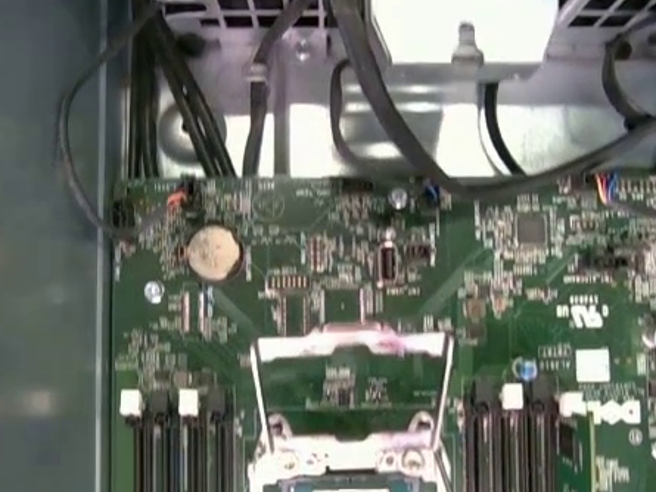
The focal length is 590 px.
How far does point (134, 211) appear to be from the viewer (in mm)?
227

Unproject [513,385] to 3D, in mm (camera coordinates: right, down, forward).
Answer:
(66, 49, 204)

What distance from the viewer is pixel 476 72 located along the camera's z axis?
0.512ft

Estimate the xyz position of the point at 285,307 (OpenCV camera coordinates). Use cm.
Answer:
(-1.6, 2.4, 22.4)

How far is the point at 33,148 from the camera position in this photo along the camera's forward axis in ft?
0.57

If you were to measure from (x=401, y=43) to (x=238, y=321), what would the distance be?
120mm

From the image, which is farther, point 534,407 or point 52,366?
point 534,407

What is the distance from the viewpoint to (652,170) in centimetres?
23.9

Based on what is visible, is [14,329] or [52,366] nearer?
[14,329]

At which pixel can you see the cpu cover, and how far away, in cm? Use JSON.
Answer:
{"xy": [348, 345], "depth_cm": 22.2}

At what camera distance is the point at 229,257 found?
0.22 m

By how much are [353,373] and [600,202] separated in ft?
0.39

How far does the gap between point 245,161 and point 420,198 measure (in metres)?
0.07

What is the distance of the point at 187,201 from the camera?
0.701 ft

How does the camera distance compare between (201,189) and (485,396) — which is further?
(201,189)

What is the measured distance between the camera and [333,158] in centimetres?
24.5

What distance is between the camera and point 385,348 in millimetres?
222

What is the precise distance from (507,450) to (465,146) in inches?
4.81
